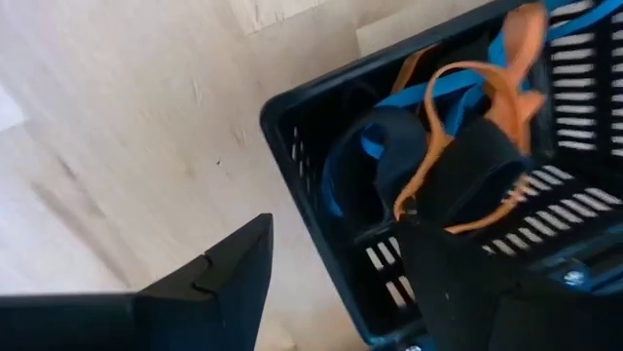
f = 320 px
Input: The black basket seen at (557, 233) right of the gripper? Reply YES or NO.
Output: YES
